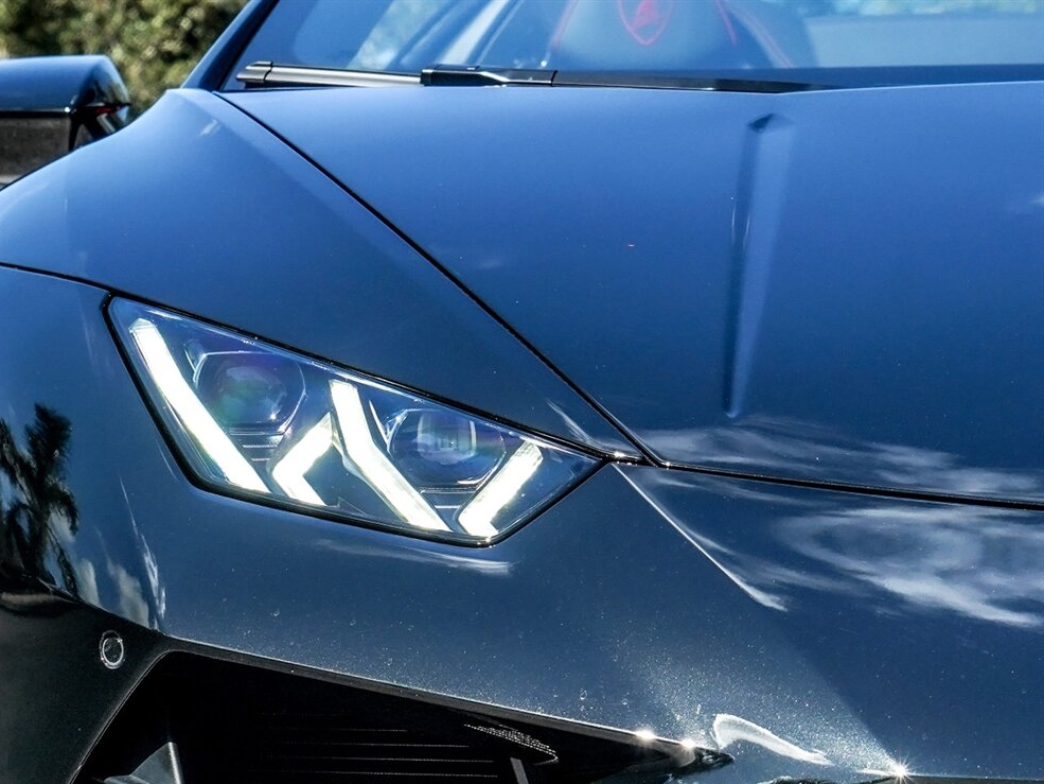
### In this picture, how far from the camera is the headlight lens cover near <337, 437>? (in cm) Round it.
Around 243 centimeters

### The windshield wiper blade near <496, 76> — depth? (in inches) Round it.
Around 119 inches

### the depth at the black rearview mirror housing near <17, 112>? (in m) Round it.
Around 3.34 meters

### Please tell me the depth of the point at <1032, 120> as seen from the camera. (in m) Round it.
Around 2.69 meters

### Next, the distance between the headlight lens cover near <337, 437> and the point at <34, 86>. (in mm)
Around 1126 millimeters

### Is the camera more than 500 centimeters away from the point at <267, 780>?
Nope

